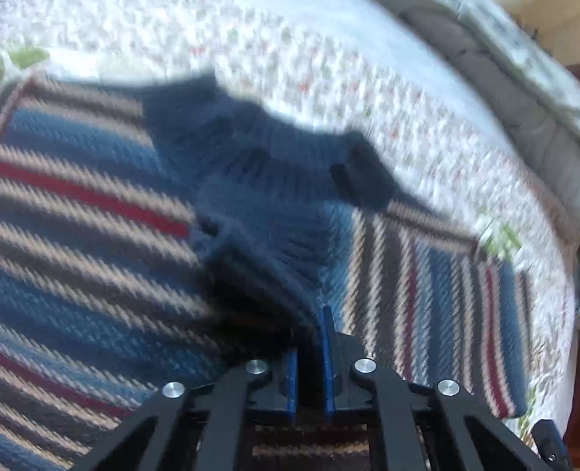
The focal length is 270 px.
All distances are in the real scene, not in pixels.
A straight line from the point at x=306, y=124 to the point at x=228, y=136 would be 6.9 cm long.
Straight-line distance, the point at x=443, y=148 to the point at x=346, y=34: 20.3 cm.
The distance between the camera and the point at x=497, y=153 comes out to 34.2 cm.
